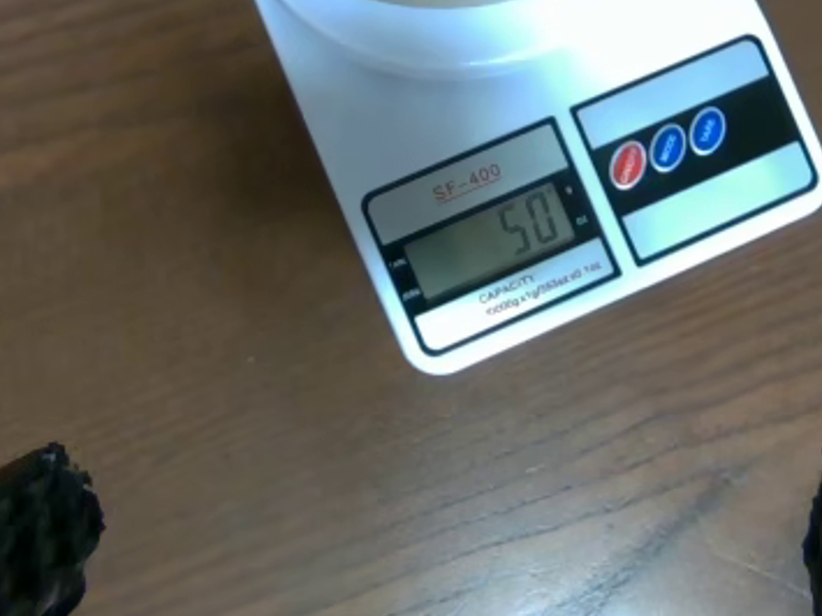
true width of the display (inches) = 0.8
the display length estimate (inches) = 2.0
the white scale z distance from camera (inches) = 9.6
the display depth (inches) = 9.5
